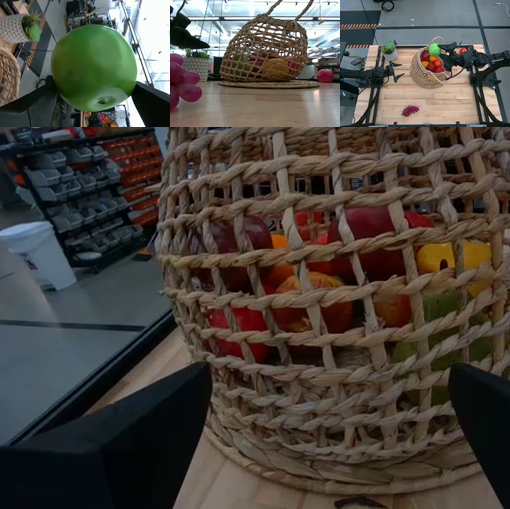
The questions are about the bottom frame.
What is the depth gap between the gripper fingertips and the basket located at (x=357, y=414), along the approach direction only? Round it. Tell me briefly.
Answer:
Estimated 7 cm.
With depth held fixed, what translation aligns the gripper with the basket located at (x=357, y=414)? Round it. Tell me briefly.
Answer:
Go 2 cm to the right and 6 cm down.
